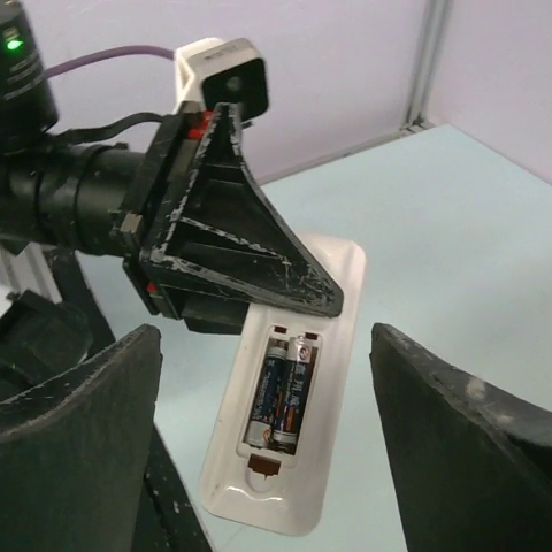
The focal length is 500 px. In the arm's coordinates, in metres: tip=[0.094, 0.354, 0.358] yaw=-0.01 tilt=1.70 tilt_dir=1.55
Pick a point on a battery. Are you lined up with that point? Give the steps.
Battery: at (275, 361)
Spot straight below the gripper: (271, 438)
Error right in the picture ≈ 0.003 m
Error up in the picture ≈ 0.029 m
Picture right, in the arm's axes = (cos(yaw), sin(yaw)) = (cos(-0.01), sin(-0.01)) = (1.000, -0.010)
Picture up, in the arm's axes = (-sin(yaw), cos(yaw)) = (0.010, 1.000)
Move = error right × picture right + error up × picture up = 0.003 × (1.000, -0.010) + 0.029 × (0.010, 1.000) = (0.003, 0.029) m
Target = tip + move = (0.094, 0.354) + (0.003, 0.029) = (0.097, 0.383) m
Length of the move = √(0.003² + 0.029²) = 0.029 m
Lined up (within 0.02 m)? 0.029 ≥ 0.02, so no
